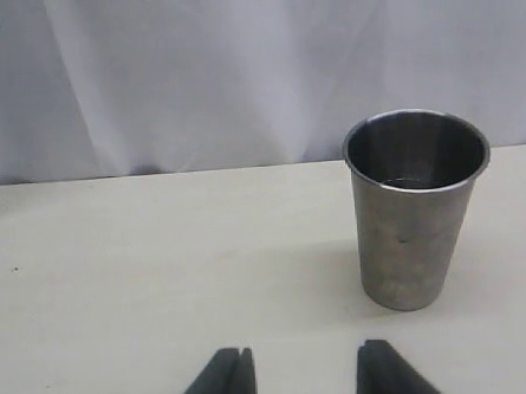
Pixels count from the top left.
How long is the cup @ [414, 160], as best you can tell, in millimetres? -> I make the cup @ [414, 160] about 138 millimetres.
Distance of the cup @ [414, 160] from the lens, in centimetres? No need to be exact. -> It's 41 centimetres away.
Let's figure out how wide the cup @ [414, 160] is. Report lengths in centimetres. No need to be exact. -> It's about 7 centimetres across.
